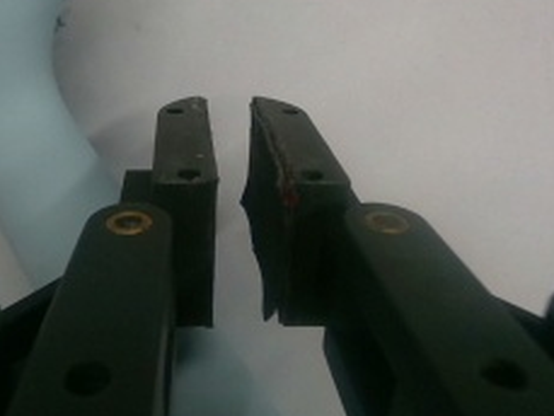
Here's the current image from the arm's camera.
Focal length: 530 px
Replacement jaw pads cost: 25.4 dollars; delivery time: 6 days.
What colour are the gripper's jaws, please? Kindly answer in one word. Black
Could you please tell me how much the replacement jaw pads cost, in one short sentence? The replacement jaw pads cost 25.4 dollars.
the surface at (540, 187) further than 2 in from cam yes
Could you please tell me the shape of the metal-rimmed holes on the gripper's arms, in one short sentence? The metal-rimmed holes are round.
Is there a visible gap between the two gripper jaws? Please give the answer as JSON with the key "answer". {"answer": "yes"}
